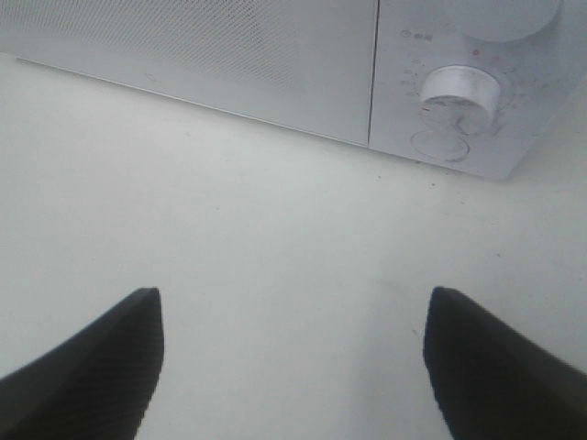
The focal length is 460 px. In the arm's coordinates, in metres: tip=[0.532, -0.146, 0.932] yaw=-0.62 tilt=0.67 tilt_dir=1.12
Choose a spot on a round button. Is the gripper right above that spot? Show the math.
Round button: at (459, 95)
Where the gripper would land: (325, 333)
Gap right in the picture ≈ 0.071 m
Gap up in the picture ≈ 0.106 m
Picture right, in the arm's axes = (cos(yaw), sin(yaw)) = (cos(-0.62), sin(-0.62)) = (0.814, -0.581)
Picture up, in the arm's axes = (-sin(yaw), cos(yaw)) = (0.581, 0.814)
Move = gap right * picture right + gap up * picture up = 0.071 * (0.814, -0.581) + 0.106 * (0.581, 0.814) = (0.119, 0.045) m
Target = tip + move = (0.532, -0.146) + (0.119, 0.045) = (0.651, -0.101) m
Distance to move = sqrt(0.119^2 + 0.045^2) = 0.127 m
Lined up (within 0.02 m)? 0.127 >= 0.02, so no
